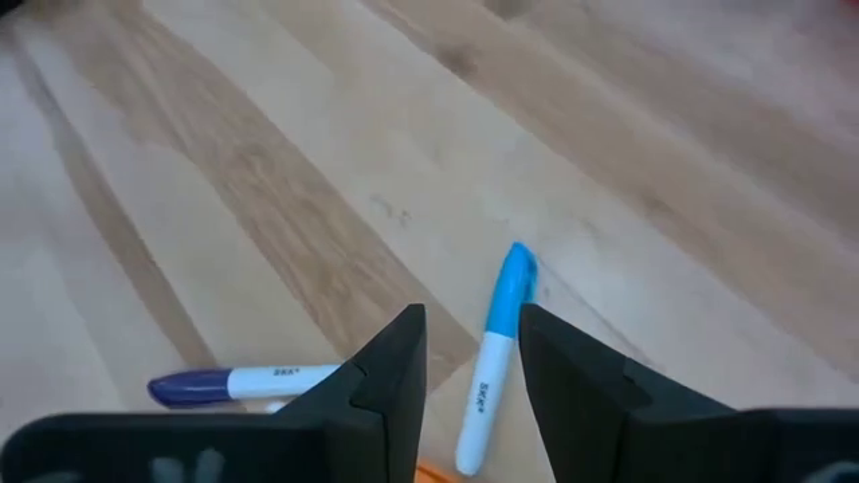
Is the separation between the blue marker located at (517, 277) and the tool tip below 20 centimeters? (Y/N)
Y
